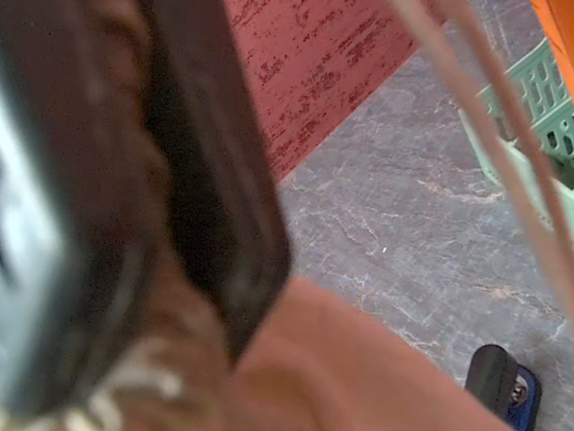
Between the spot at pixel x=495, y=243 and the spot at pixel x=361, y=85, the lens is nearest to the spot at pixel x=495, y=243.
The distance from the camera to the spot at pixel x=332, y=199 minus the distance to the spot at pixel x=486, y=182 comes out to 5.2 in.
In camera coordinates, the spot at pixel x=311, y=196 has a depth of 28.6 in.
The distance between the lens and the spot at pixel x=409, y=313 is 20.2 in.
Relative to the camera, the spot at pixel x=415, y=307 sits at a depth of 20.1 in.
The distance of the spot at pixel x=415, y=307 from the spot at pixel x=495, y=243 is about 3.8 in.
